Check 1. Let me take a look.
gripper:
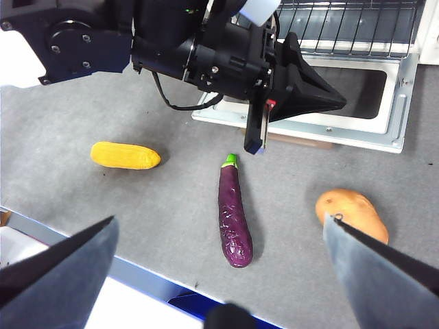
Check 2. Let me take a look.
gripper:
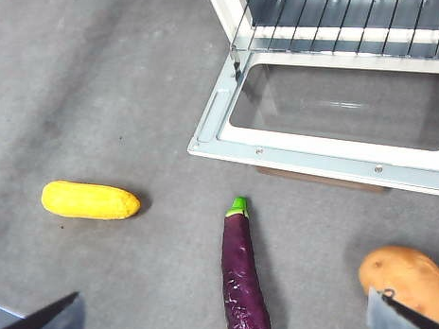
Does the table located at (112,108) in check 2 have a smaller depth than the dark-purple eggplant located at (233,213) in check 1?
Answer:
no
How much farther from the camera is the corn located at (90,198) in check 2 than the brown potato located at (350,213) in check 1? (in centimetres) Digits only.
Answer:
14.1
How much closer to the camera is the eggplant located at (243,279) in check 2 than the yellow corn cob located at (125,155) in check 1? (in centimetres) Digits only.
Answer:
10.0
